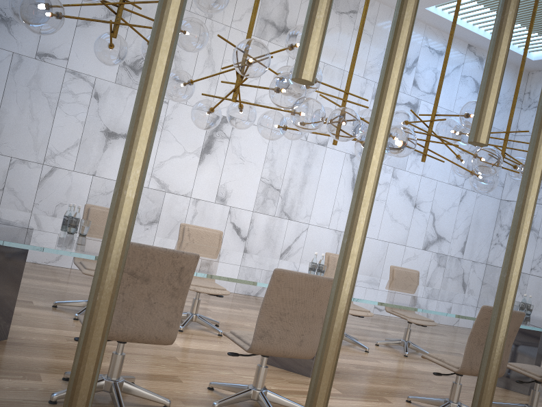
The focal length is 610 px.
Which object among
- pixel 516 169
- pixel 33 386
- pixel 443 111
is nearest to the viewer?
pixel 33 386

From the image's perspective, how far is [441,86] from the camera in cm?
601

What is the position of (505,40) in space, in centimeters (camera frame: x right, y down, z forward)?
(27, -19, 69)

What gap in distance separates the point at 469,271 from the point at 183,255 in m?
8.80

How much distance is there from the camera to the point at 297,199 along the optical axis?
9.43m

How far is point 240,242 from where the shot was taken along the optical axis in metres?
9.07

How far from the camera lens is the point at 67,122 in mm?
7844

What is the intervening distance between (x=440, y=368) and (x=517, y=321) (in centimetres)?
229

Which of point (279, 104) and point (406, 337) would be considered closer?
point (279, 104)

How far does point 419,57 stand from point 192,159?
439 centimetres

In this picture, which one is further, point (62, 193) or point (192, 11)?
point (192, 11)

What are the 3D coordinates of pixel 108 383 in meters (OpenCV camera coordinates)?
(-0.97, 1.07, 3.66)

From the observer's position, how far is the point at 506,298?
73 cm

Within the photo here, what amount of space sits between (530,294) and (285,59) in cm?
580

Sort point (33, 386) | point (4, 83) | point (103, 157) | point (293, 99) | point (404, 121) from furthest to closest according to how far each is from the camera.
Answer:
point (103, 157)
point (4, 83)
point (404, 121)
point (293, 99)
point (33, 386)

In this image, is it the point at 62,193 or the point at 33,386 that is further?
the point at 62,193

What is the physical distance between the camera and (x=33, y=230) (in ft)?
13.8

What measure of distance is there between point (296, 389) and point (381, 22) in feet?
22.5

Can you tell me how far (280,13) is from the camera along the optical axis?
9012 millimetres

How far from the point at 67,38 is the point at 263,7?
9.24 ft

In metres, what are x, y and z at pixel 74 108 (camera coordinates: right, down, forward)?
(-2.51, -1.22, 7.86)

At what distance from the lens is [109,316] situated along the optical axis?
516 millimetres

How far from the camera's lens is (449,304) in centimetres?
582
